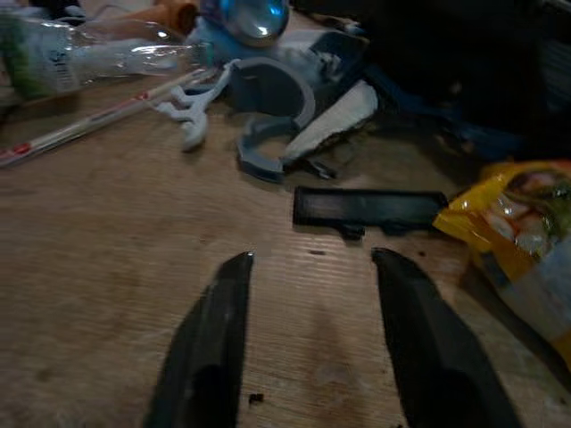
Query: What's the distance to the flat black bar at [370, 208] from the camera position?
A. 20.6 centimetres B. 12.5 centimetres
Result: A. 20.6 centimetres
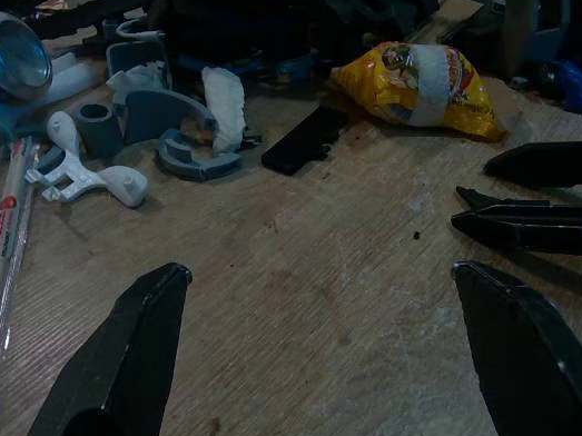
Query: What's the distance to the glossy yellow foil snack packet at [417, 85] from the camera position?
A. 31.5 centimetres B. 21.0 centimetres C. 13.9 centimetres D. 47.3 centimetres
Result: A. 31.5 centimetres
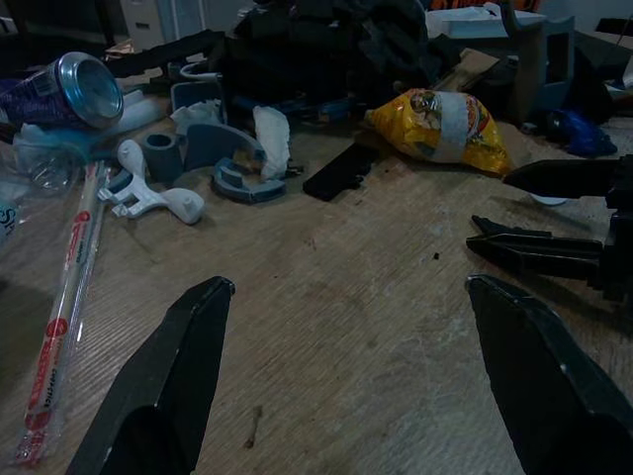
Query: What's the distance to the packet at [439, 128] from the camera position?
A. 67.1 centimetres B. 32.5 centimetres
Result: B. 32.5 centimetres
